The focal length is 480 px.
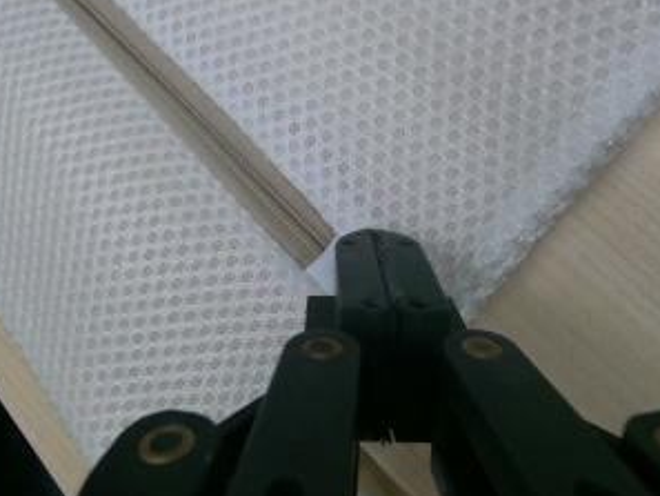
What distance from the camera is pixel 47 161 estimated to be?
14.0 centimetres

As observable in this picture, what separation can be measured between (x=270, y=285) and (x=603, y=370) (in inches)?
3.00

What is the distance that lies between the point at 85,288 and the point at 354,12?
0.102 metres

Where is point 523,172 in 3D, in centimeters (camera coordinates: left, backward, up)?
(-4.2, -10.5, 1.7)

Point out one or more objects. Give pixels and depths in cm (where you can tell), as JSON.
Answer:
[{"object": "mesh bag", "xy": [418, 85]}, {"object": "zipper", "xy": [196, 118], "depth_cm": 12.8}]

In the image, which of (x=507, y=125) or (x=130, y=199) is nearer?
(x=507, y=125)

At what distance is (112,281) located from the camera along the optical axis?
5.19 inches

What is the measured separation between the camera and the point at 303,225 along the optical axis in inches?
4.65

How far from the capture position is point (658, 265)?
3.90 inches

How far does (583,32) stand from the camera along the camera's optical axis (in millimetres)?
103

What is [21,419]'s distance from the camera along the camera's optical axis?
5.52 inches

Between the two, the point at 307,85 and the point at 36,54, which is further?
the point at 36,54

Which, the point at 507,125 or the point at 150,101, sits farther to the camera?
the point at 150,101

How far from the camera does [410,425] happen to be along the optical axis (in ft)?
0.248

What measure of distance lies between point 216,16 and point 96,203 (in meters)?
0.061

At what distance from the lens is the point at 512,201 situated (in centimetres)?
10.5

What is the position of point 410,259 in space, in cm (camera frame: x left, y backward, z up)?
(-1.4, -8.5, -0.2)
